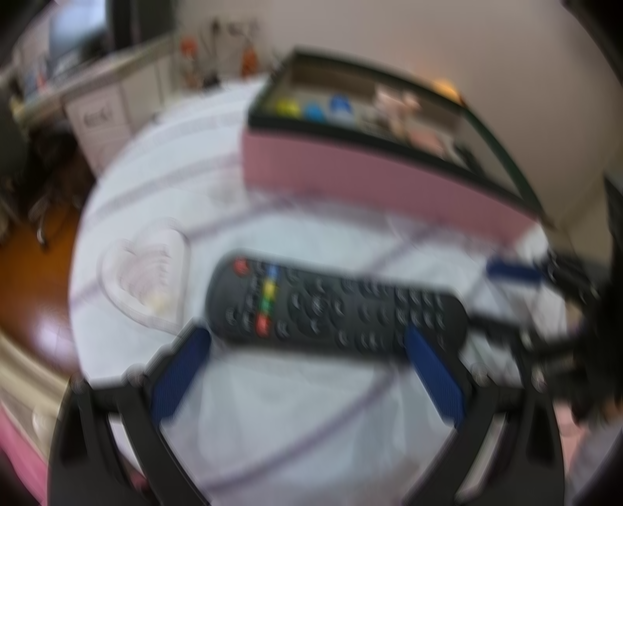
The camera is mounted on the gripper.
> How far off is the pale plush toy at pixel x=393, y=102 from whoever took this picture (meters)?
0.185 m
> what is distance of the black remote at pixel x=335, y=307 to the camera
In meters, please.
0.117 m
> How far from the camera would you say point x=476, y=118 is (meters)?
0.245 m
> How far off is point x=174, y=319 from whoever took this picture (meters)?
0.108 m
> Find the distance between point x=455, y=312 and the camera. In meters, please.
0.125 m
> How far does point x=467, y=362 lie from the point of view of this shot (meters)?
0.120 m
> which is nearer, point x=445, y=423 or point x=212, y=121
point x=445, y=423
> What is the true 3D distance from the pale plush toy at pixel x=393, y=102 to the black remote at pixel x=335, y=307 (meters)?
0.198 m
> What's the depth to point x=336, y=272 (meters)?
0.128 m
